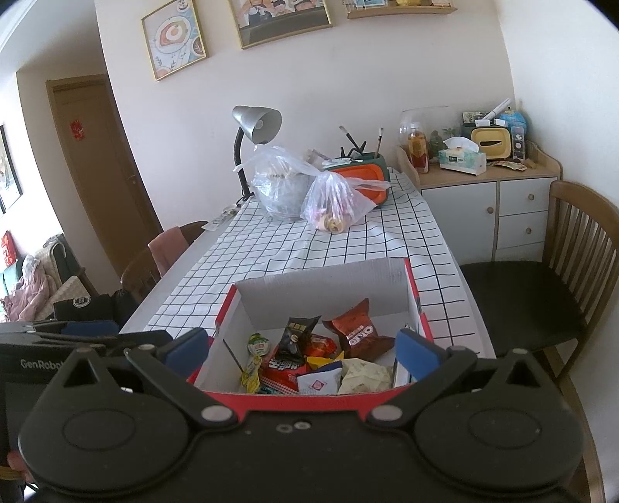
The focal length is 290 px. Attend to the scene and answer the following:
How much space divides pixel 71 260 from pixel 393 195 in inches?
87.21

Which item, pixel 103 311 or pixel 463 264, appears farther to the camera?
pixel 463 264

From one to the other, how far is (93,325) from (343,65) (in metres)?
1.171

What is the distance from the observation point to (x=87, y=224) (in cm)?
185.4

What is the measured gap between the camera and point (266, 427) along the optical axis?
0.173 ft

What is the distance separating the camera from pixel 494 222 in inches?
33.50

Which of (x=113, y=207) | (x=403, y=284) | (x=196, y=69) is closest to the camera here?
(x=403, y=284)

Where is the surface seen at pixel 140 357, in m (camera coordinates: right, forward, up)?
(-0.050, 0.075, -0.029)

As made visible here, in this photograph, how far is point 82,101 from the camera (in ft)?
5.650

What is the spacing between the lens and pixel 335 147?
1129 mm

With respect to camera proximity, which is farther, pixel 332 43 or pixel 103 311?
pixel 332 43

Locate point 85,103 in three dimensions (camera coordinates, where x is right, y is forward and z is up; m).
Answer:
(-2.018, 1.753, 1.470)

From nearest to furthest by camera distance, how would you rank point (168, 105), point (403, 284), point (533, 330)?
1. point (403, 284)
2. point (533, 330)
3. point (168, 105)

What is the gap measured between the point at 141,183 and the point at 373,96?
2.532 meters

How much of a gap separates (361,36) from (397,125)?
0.406 meters

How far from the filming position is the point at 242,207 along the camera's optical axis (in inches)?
42.65

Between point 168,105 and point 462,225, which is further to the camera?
point 168,105

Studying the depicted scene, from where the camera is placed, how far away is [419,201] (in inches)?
30.91

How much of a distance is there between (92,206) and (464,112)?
264.2cm

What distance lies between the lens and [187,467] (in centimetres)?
3.9

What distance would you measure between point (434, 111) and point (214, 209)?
3.609ft

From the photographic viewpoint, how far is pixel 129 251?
2333 millimetres

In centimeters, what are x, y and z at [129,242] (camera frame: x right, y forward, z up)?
(-165.8, 236.3, 20.3)
